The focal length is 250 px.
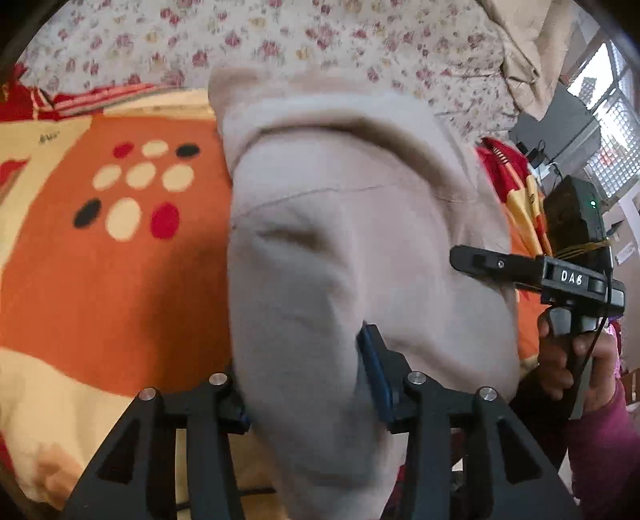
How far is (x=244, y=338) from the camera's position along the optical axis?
3.78 inches

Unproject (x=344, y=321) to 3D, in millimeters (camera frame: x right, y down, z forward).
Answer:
(10, 22, 100)

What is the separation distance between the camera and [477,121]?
484 mm

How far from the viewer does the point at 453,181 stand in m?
0.161

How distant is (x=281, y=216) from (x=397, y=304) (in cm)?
7.9

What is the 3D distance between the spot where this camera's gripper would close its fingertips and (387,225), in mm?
74

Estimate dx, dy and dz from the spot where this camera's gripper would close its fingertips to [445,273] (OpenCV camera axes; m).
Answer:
(0.089, -0.031, 0.028)

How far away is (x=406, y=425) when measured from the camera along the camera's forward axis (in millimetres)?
65

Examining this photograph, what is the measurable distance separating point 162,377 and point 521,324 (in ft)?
1.375

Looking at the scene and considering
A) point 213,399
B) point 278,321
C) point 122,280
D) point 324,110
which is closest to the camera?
point 213,399

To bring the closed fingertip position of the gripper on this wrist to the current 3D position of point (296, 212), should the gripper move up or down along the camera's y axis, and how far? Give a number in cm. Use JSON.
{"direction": "up", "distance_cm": 6.1}

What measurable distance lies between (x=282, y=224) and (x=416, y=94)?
0.507m

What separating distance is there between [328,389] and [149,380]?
10.8 cm

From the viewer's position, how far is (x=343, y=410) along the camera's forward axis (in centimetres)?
8.3

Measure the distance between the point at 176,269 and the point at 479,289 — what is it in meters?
0.217

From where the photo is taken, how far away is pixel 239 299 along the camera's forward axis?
105 millimetres

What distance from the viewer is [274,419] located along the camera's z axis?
0.079 metres

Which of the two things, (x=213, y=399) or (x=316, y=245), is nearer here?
(x=213, y=399)

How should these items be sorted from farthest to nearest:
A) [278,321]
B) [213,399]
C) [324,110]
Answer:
1. [324,110]
2. [278,321]
3. [213,399]

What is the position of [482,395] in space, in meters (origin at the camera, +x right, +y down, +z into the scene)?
(0.055, 0.043, 0.061)

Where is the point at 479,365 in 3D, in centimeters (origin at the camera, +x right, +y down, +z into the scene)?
(10.7, 6.5, 13.0)

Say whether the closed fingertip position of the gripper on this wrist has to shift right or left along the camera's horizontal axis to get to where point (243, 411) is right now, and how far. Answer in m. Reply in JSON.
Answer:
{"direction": "left", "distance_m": 0.026}

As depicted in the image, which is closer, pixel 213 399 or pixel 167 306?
pixel 213 399

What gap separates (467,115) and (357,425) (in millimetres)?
702

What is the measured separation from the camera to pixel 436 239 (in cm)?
16.2

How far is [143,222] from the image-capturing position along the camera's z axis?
15.3 centimetres
